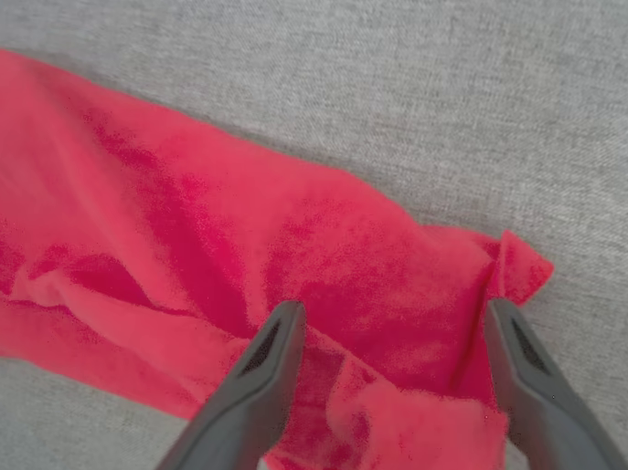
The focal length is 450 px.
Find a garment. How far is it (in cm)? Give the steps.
Position in the image: (60, 229)
Opposite edges: (92, 384), (190, 119)
Size in the image = √((190 − 92)² + (384 − 119)²) = 283 px
Physical size ≈ 8.9 cm
Depth = focal length × physical size / size in the image = 450 × 8.9 / 283 = 14.2 cm
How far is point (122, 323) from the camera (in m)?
0.121
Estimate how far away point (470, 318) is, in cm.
11.6
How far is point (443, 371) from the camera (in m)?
0.117
